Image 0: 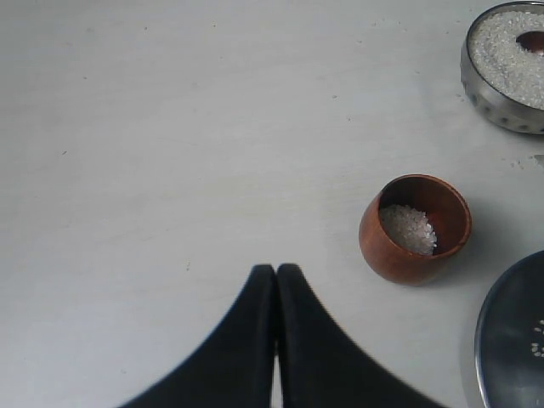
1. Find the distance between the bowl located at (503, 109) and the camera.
around 0.379 metres
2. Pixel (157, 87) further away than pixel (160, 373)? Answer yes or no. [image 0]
yes
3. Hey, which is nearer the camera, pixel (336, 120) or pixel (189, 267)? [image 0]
pixel (189, 267)
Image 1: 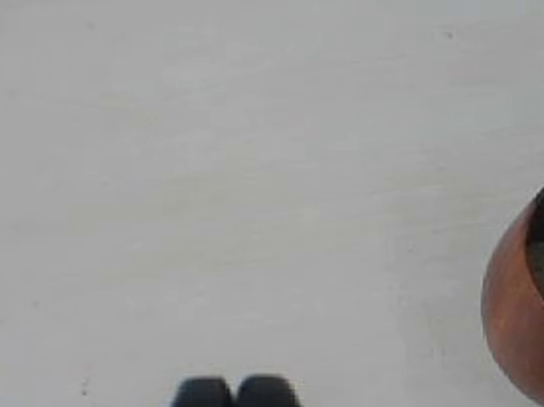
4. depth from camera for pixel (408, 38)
around 0.441 metres
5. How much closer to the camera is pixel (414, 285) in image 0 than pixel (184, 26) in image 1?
0.093 metres
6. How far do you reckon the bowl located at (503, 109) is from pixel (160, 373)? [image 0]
around 0.369 metres
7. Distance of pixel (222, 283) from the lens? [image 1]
around 0.389 metres
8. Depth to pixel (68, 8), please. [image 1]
around 0.457 metres
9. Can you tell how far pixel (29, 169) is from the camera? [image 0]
around 0.423 metres
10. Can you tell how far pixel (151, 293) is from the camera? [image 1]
around 0.389 metres
